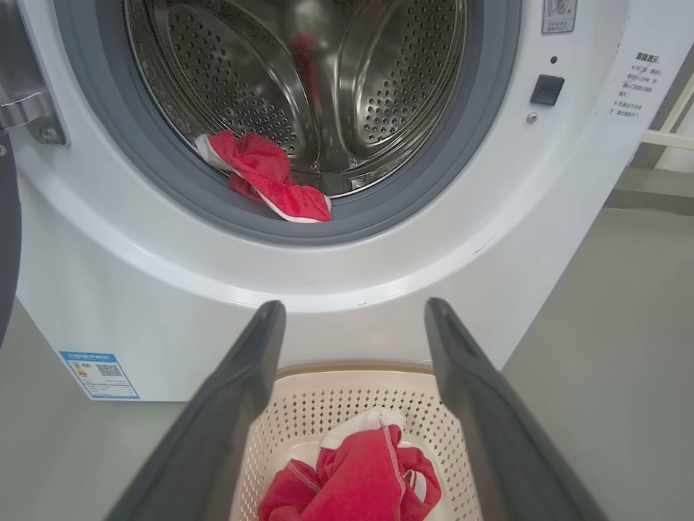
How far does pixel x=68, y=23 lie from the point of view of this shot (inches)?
9.1 inches
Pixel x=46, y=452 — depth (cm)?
45.3 centimetres
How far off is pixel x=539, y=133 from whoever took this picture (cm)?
29.7 centimetres
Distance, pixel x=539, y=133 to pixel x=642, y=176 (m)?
1.290 metres
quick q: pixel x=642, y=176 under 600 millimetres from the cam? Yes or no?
no
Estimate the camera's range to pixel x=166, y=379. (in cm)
47.6 centimetres
